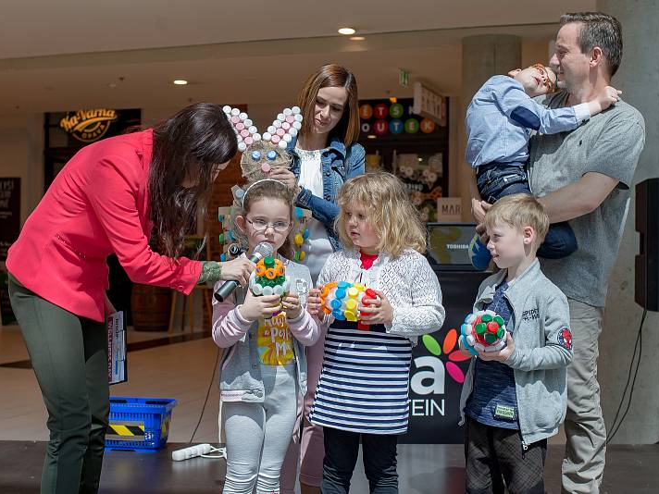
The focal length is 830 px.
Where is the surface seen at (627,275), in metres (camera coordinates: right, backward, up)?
(1.50, -4.18, -0.14)

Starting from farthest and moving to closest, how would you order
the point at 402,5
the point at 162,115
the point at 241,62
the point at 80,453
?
the point at 162,115, the point at 241,62, the point at 402,5, the point at 80,453

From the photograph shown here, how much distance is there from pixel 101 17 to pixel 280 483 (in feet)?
16.6

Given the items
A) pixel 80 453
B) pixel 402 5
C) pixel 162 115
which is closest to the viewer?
pixel 80 453

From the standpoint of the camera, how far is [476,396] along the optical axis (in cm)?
241

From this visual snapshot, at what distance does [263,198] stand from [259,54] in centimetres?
543

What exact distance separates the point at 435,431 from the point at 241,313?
200cm

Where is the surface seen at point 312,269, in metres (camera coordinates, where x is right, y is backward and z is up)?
(-0.06, -2.72, -0.07)

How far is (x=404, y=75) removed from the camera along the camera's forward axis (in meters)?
8.30

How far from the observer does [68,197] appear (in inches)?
90.7

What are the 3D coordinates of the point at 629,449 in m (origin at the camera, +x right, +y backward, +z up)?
(1.39, -3.86, -0.94)

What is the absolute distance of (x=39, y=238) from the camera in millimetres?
2308

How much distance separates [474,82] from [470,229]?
3091mm

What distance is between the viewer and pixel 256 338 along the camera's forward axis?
8.06ft

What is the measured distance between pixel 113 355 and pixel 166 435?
3.94ft

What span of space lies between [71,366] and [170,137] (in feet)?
2.28

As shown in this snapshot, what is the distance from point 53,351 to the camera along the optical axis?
229cm

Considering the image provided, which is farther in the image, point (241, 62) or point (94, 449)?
point (241, 62)

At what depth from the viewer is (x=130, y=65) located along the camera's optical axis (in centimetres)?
806

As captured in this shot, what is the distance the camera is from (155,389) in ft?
20.7

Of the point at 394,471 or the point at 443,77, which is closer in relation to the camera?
the point at 394,471

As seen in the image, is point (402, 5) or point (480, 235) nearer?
point (480, 235)

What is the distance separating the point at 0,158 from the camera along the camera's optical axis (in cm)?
1186
